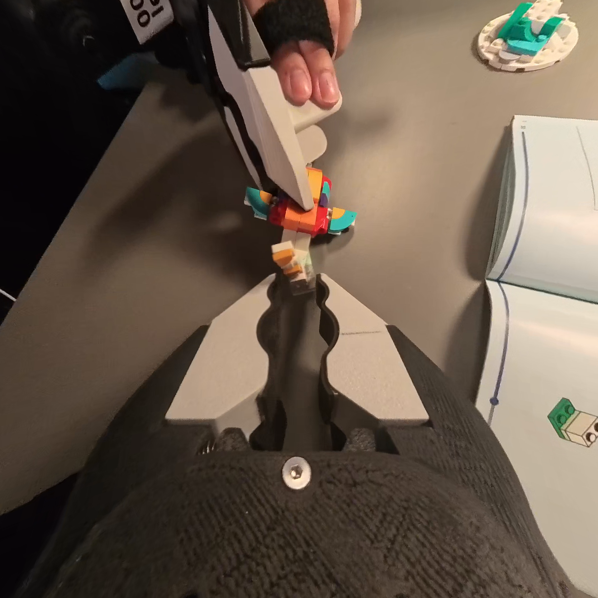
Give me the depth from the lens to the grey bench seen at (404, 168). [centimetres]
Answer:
about 17.5cm
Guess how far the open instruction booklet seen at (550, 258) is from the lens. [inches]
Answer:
about 5.1in
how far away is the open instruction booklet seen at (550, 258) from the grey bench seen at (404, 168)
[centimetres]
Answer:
about 10.1cm
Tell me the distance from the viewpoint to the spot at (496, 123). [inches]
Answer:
about 6.8in
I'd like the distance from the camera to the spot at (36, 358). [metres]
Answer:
about 0.176m
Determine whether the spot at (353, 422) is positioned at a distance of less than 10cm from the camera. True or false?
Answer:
true
